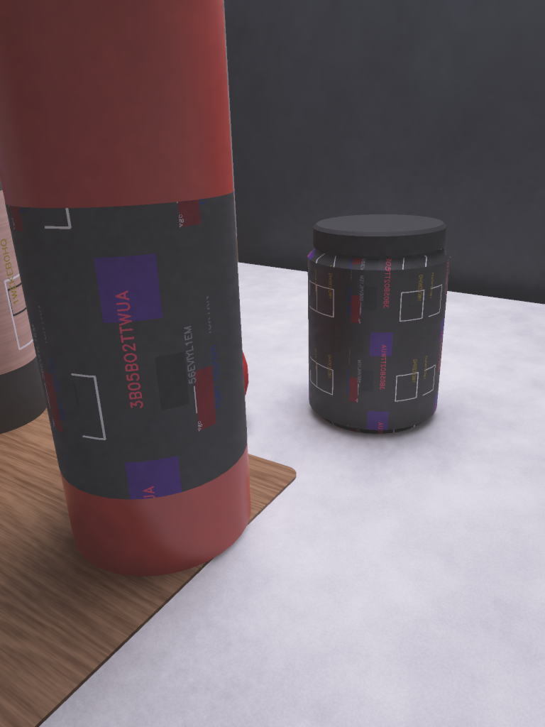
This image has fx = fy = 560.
Between the jar near x=376, y=320 and point x=223, y=482, the lens is nearest to point x=223, y=482.
Measured from the camera, point x=65, y=394 is 0.215 m away.
Point x=103, y=529 sits 0.236 m from the camera.
From the viewpoint, point x=434, y=94 is farther than point x=451, y=693 by approximately 0.454 m.
The jar near x=376, y=320 and point x=223, y=482 sit about 0.135 m from each other.
